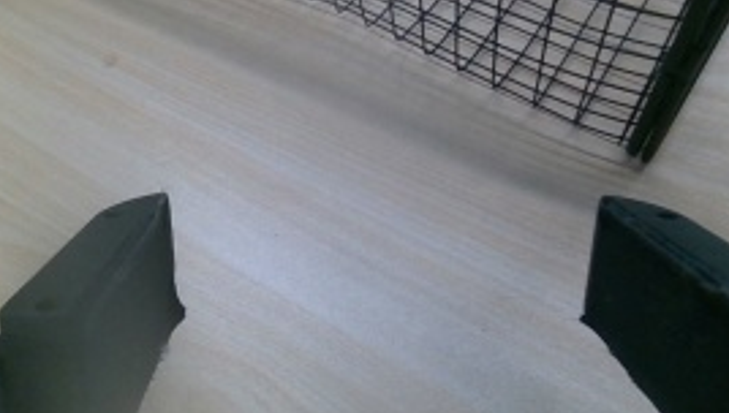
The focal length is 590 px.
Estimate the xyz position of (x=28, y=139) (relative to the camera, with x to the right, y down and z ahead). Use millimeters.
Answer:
(-118, -23, 200)

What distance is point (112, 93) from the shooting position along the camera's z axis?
206mm

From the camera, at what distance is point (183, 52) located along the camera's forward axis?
21.2cm

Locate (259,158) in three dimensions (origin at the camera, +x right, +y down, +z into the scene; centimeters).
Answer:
(-3.3, -1.5, 18.3)

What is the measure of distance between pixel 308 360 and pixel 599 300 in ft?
0.247

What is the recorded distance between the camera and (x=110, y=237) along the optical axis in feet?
0.265

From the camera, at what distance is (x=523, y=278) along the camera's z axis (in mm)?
153

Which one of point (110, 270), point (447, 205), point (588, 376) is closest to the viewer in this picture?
point (110, 270)

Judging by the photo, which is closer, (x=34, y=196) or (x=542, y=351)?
(x=542, y=351)

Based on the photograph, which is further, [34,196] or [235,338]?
[34,196]

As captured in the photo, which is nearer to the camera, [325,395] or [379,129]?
[325,395]

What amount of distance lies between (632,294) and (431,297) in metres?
0.068

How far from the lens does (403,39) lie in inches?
7.91

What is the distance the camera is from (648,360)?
88 millimetres

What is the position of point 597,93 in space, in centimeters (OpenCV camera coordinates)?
(6.9, -3.4, 17.9)

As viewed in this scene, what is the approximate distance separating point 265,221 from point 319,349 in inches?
1.66

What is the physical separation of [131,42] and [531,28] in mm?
146

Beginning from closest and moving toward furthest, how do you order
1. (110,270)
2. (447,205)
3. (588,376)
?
1. (110,270)
2. (588,376)
3. (447,205)

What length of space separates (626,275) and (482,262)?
0.217 ft

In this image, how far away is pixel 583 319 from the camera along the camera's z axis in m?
0.110

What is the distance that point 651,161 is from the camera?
0.545ft

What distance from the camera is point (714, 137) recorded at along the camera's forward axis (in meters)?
0.168

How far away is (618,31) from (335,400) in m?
0.142
